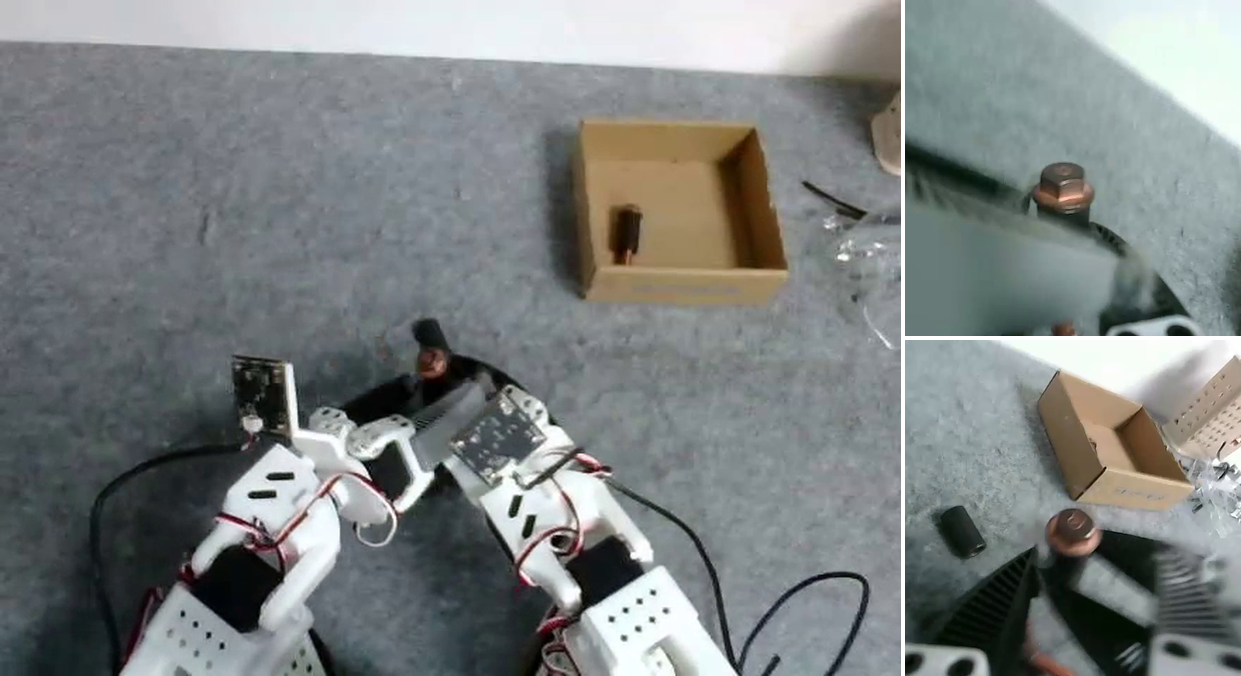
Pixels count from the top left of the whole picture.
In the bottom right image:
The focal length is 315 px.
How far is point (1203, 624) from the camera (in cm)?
8.2
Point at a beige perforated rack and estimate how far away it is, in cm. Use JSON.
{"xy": [1225, 406], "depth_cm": 54.5}
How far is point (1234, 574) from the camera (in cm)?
38.2
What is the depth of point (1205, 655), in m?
0.071
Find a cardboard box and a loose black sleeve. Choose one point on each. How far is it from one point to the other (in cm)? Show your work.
Cardboard box: pixel (1064, 431), depth ≈ 33.0 cm
Loose black sleeve: pixel (962, 529), depth ≈ 20.6 cm
Gap in the image plane ≈ 11.7 cm
Depth gap = 33.0 − 20.6 = 12.4 cm
Straight-line distance = √(gap in the image plane² + depth gap²) = √(11.7² + 12.4²) = 17.0 cm
